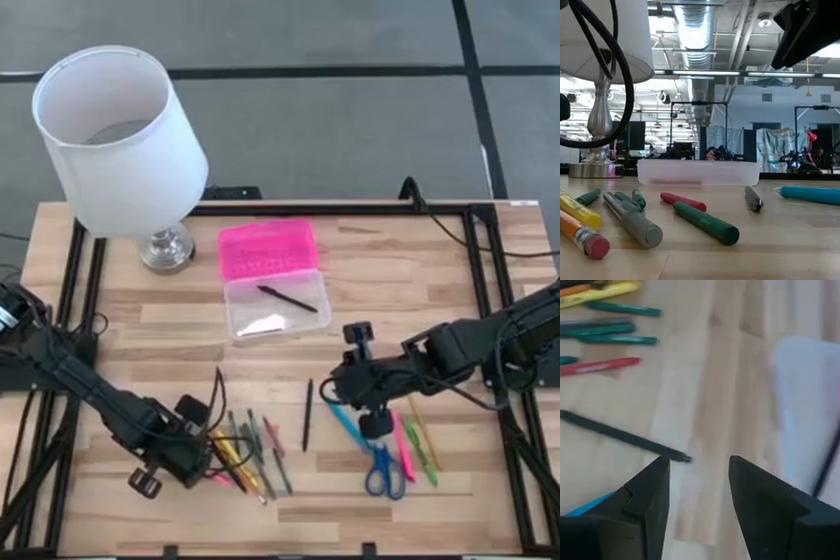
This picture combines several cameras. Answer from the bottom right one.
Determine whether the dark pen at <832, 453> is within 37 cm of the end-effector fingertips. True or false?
true
